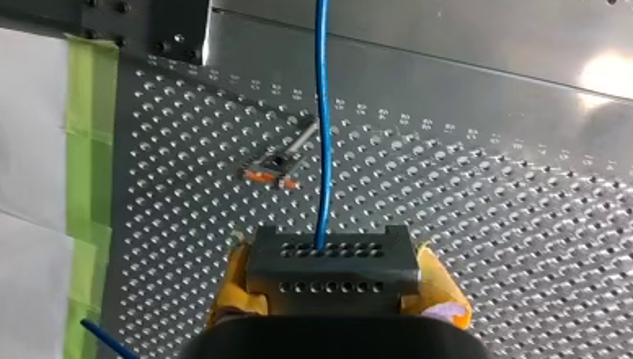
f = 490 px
Tell me if the spot at pixel column 557, row 239 is nearer to the camera than 8.8 inches. Answer in JSON.
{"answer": false}
The spot at pixel column 490, row 335 is how far from the camera? Give it in inches. No need to be exact. Answer in JSON.
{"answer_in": 19}
Between the spot at pixel column 542, row 108 and the spot at pixel column 234, row 199, which is at greater depth? Answer in JSON.
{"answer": "spot at pixel column 234, row 199"}
The spot at pixel column 542, row 108 to the spot at pixel column 612, row 346, how far? Give it in inches. No need to be exact. Answer in JSON.
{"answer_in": 10}
Under 40 inches from the camera, the spot at pixel column 612, row 346? Answer in JSON.
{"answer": true}
What distance separates the spot at pixel column 490, row 335 from the spot at pixel column 503, row 243? Give it in inches. No need to be exact. Answer in JSON.
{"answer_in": 4}
